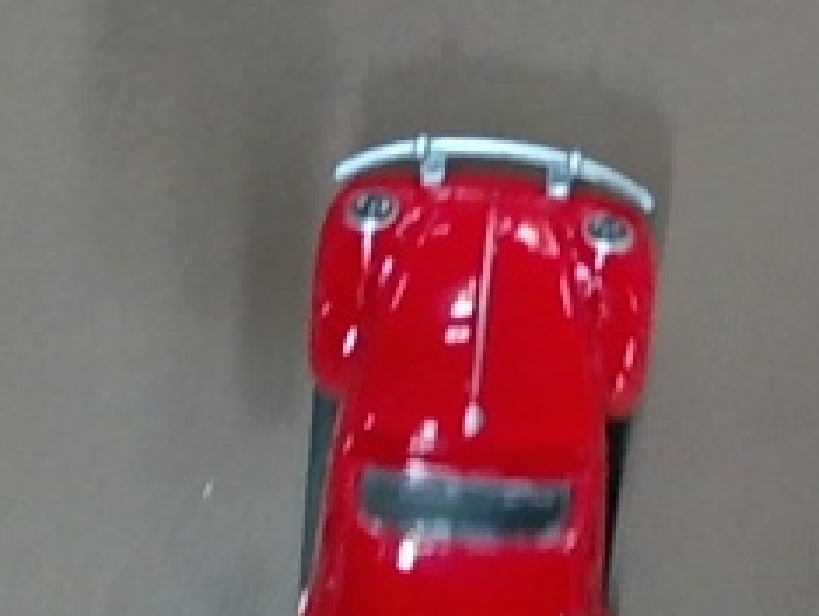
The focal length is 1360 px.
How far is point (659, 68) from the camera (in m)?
0.192
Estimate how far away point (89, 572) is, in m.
0.199
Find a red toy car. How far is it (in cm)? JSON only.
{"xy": [481, 264], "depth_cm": 16.6}
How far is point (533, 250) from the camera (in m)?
0.168
